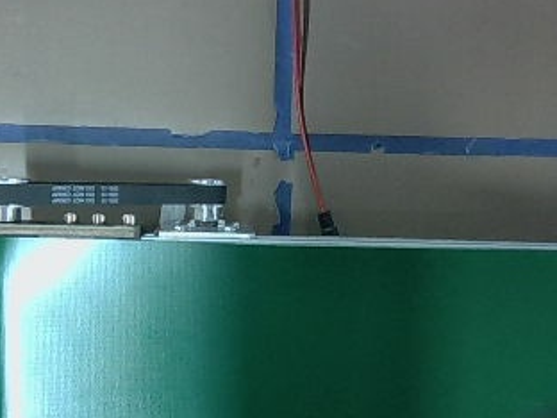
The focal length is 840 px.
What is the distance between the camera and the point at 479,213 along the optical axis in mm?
478

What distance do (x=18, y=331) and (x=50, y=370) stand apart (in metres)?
0.025

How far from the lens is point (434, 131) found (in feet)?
1.542

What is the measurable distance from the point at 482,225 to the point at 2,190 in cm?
26.1

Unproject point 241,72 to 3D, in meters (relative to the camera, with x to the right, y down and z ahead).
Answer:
(-0.020, -0.073, 0.458)

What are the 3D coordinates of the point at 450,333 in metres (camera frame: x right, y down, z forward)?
(0.083, 0.060, 0.406)

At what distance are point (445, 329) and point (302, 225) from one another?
0.346 feet

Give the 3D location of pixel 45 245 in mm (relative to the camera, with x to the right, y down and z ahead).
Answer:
(-110, 17, 390)

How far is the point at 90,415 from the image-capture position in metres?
0.400

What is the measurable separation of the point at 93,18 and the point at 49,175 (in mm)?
88

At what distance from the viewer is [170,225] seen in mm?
417

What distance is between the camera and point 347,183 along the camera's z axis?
470 mm

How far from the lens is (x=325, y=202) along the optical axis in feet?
1.543

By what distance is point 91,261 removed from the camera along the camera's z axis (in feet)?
1.283

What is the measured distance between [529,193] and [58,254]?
0.858ft

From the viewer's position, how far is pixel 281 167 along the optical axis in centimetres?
46.6

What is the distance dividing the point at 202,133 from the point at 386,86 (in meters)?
0.103

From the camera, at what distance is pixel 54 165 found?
45.9 cm
